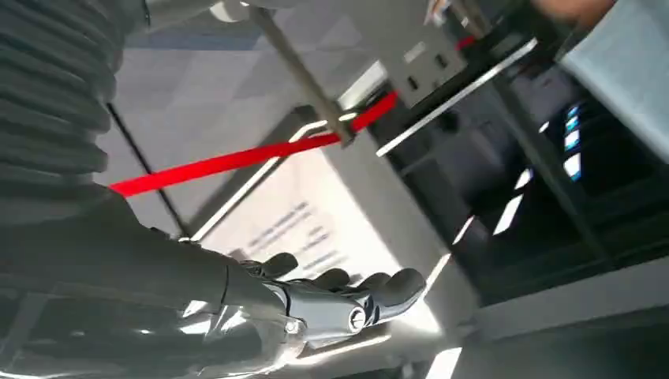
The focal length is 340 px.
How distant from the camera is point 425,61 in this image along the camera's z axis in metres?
1.016

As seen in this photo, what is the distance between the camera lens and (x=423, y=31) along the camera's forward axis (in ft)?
3.323

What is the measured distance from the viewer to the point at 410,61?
3.396 ft

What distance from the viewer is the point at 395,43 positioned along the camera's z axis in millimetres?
1048

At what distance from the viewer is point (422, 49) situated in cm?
101.8

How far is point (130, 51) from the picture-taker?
4.907ft

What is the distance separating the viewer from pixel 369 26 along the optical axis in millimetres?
1074

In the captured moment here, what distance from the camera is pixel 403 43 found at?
3.409 feet
